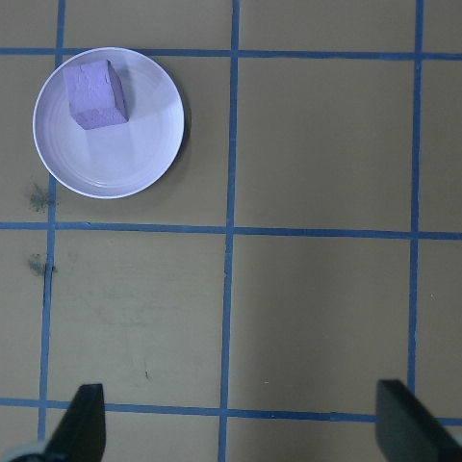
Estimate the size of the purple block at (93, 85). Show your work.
Physical span ≈ 7.8 cm
Opposite edges: (89, 64), (101, 126)
Span in pixels = √((101 - 89)² + (126 - 64)²) = 63 px
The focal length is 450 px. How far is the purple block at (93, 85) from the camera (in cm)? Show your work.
Distance from the camera = focal length · physical span / span in pixels = 450 · 7.8 / 63 = 55.7 cm
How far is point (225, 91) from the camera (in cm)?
59.9
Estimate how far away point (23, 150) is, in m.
0.61
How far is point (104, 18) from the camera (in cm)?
61.0
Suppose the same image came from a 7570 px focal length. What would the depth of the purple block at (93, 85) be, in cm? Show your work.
Distance from the camera = focal length · physical span / span in pixels = 7570 · 7.8 / 63 = 937.2 cm
